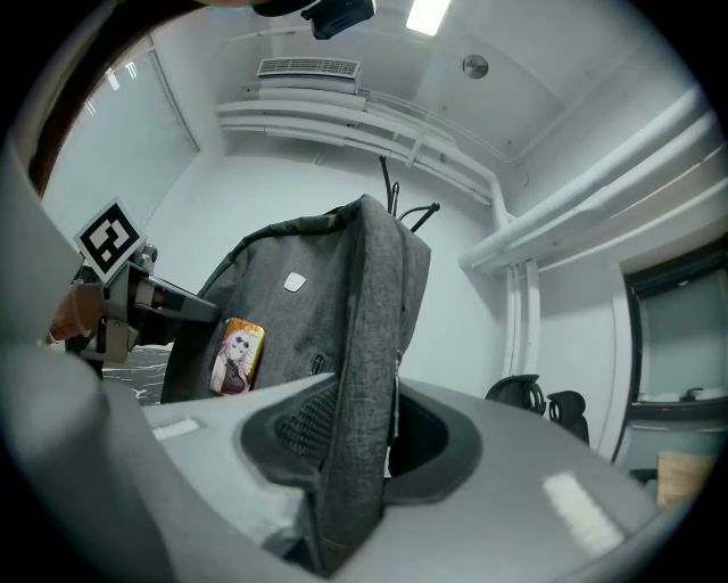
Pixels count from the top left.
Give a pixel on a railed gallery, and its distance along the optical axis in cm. can't see any railed gallery
Which has more distance from the camera: the point at column 436, row 379 or the point at column 436, row 216? the point at column 436, row 216
Please report the distance between the lens and the point at column 481, row 150. Answer in cm. A rough figure will do. 122 centimetres
So how far is the point at column 360, row 352 from the bag seen at column 358, row 445 (cm)? A rough figure will do. 5 centimetres
